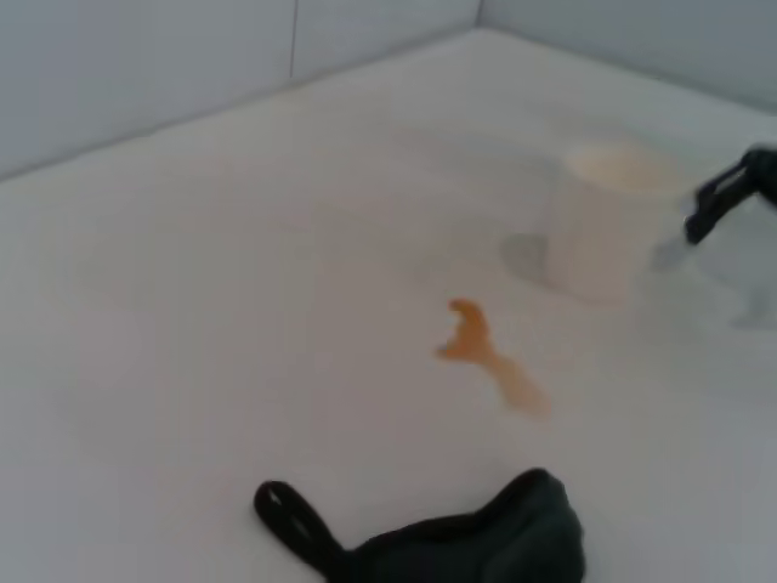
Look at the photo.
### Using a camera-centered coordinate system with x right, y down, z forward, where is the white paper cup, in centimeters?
(12.1, -3.6, 42.5)

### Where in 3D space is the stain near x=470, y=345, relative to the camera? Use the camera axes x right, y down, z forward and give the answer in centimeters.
(5.0, 2.8, 41.1)

